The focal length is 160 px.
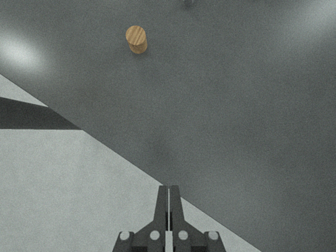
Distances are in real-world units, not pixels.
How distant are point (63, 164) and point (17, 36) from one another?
37.31 inches

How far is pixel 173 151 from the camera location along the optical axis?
338 mm

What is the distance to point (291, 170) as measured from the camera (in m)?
0.346

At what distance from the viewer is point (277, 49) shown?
353 mm

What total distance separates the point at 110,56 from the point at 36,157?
3.625 ft

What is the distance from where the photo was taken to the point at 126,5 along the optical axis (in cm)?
34.3

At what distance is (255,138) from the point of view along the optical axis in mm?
345

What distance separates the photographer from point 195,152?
0.339 meters

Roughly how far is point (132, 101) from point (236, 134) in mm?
227

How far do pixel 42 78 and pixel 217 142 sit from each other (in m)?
0.382

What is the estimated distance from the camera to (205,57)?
0.346 m

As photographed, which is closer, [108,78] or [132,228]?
[108,78]

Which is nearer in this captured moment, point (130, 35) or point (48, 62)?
point (130, 35)

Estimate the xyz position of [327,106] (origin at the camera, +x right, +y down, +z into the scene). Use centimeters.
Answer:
(34.5, -4.2, 35.3)

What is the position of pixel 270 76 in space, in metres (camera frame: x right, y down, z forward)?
(0.220, -0.107, 0.350)

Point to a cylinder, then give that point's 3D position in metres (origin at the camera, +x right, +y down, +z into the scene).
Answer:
[136,39], at (-0.058, -0.162, 0.307)

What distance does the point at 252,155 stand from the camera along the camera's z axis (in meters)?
0.344
